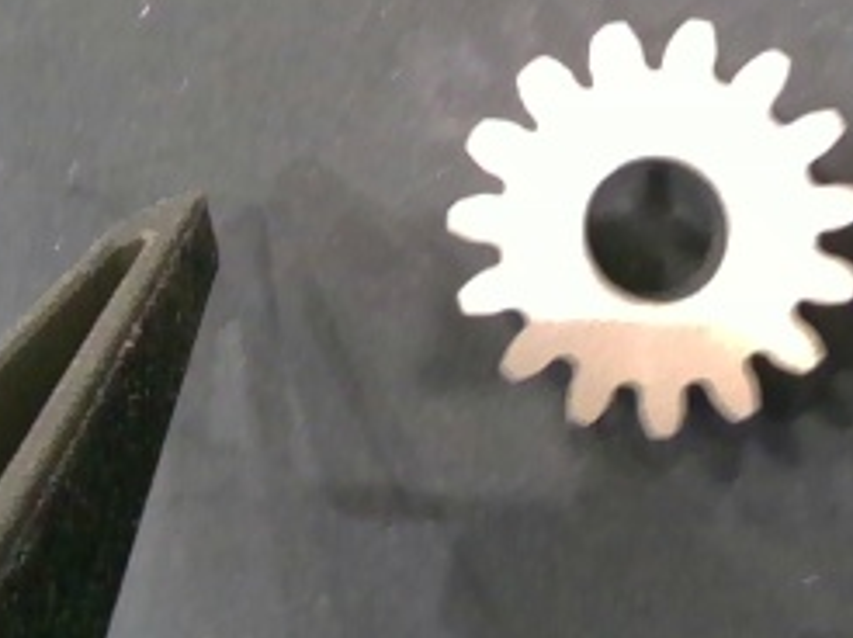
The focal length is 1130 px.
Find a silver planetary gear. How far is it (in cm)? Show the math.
Pixel: (684, 116)
Opposite edges: (535, 65), (754, 356)
Apparent size = sqrt((754 - 535)**2 + (356 - 65)**2) = 364 px
True size ~ 3.7 cm
Depth = focal length * true size / apparent size = 1130 * 3.7 / 364 = 11.5 cm
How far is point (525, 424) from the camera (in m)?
0.140
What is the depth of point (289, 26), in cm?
13.8
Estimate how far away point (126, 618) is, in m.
0.143
